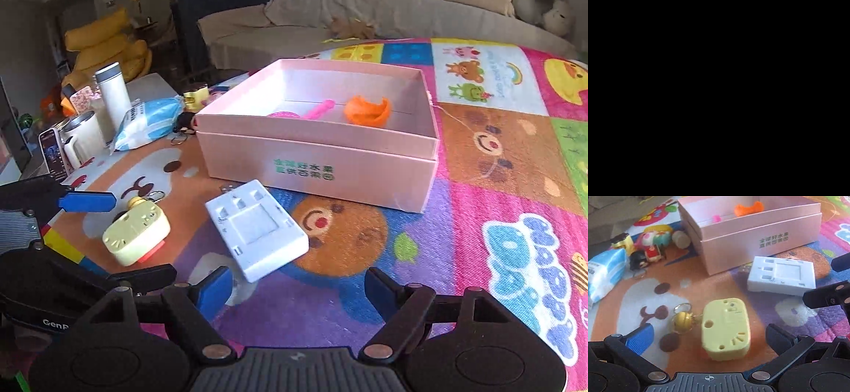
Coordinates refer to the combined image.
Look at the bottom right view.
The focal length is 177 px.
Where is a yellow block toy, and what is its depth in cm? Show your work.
Position in the image: (726, 330)
Edges: (701, 332), (749, 326)
Size in the image = sqrt((749 - 701)^2 + (332 - 326)^2) = 48 px
True size ≈ 4.0 cm
Distance from the camera = focal length * true size / size in the image = 177 * 4.0 / 48 = 14.8 cm
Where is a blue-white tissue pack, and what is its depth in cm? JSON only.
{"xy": [601, 274], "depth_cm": 23.0}
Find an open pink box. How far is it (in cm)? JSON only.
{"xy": [753, 237], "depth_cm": 21.7}
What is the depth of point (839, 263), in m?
0.18
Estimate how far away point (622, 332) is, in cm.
18.7
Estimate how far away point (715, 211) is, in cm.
37.6
